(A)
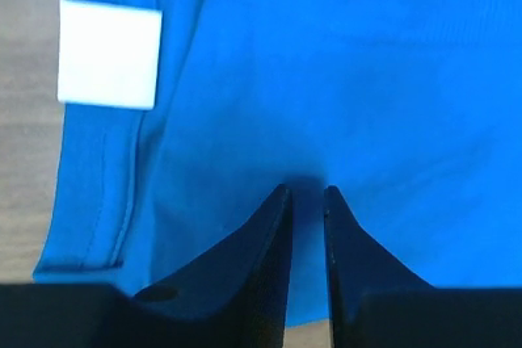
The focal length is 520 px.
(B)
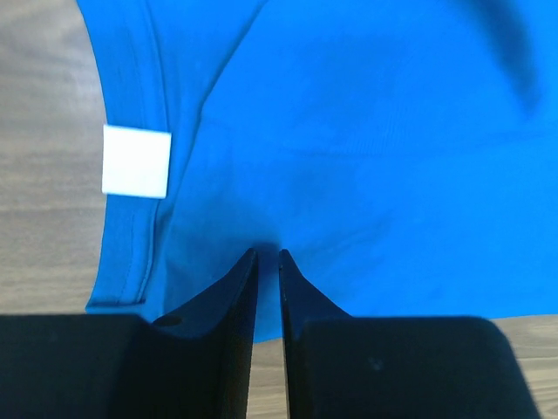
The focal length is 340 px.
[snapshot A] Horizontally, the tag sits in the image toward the left.
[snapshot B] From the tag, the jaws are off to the right as seen in the photo.
